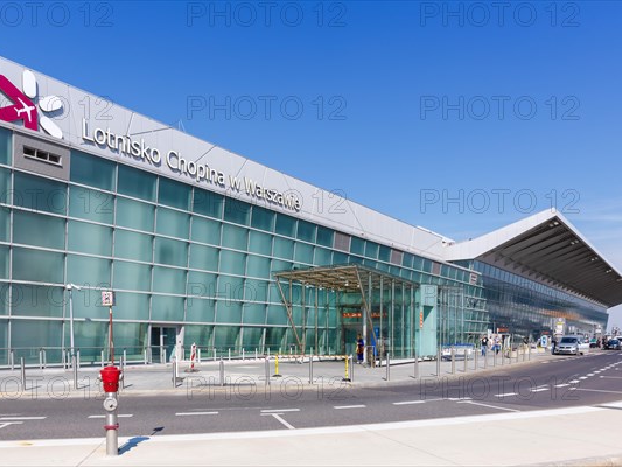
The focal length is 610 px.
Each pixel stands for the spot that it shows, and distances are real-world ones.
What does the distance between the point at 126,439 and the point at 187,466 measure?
2376mm

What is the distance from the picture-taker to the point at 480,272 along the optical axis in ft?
219

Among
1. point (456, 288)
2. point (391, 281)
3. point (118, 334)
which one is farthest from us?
point (456, 288)

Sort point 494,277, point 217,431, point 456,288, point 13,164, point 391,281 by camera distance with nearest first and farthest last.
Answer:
point 217,431, point 13,164, point 391,281, point 456,288, point 494,277

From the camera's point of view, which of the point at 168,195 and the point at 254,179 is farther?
the point at 254,179

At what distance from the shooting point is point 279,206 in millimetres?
37567

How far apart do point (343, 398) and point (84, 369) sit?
532 inches

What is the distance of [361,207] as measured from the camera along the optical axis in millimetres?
45755

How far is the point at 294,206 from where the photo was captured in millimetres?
38769

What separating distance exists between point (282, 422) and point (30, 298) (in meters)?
15.8

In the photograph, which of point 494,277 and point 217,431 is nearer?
point 217,431

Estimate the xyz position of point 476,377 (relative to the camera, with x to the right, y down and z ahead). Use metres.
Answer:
(7.21, 6.28, 26.68)

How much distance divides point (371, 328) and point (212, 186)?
11.3m

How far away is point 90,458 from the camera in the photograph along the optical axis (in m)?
8.73

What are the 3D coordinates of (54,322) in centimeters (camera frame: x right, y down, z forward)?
(-1062, 369, 2505)

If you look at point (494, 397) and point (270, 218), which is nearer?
point (494, 397)

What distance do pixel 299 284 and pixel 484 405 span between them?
23.5 metres

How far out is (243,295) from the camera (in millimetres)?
34941

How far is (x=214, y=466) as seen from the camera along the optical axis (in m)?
8.35

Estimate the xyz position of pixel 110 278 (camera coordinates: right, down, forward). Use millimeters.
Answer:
(-9065, 2030, 27403)

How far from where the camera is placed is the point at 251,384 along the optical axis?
19893 millimetres

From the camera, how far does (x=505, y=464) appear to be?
862cm

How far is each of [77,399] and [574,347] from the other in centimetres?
4917
